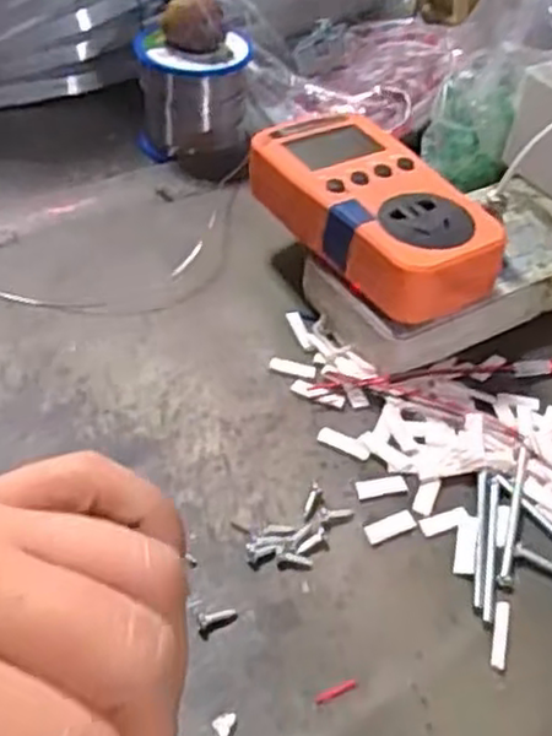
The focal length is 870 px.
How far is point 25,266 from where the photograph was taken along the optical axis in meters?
0.434

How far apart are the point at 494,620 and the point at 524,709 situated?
1.23 inches

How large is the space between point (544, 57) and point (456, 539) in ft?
0.855

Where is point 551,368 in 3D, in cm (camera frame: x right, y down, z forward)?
(12.9, 0.0, 39.8)

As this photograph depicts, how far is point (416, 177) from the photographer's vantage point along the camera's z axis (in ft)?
1.278

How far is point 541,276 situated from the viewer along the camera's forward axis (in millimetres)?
404

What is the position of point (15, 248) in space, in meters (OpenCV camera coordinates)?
(-0.130, -0.061, 0.443)

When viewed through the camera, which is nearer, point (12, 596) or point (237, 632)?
point (12, 596)

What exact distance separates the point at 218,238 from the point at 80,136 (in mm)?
147

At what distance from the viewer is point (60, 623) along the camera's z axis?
15.8 centimetres

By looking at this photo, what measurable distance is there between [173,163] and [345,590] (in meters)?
0.281

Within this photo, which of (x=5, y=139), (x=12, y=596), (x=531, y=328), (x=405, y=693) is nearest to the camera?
(x=12, y=596)

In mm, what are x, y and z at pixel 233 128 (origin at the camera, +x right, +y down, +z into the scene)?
(-25, -144, 510)

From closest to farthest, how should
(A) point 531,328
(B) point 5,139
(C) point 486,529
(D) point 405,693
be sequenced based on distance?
(D) point 405,693 < (C) point 486,529 < (A) point 531,328 < (B) point 5,139

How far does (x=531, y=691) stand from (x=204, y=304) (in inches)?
8.75

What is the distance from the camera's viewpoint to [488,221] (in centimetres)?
36.8

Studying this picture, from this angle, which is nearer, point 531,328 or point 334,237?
point 334,237

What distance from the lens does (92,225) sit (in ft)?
1.510

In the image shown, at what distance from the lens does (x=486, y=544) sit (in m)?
0.330

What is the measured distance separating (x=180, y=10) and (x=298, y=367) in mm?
223

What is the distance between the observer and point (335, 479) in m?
0.349

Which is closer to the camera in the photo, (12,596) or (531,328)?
(12,596)

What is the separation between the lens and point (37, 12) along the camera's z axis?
513mm
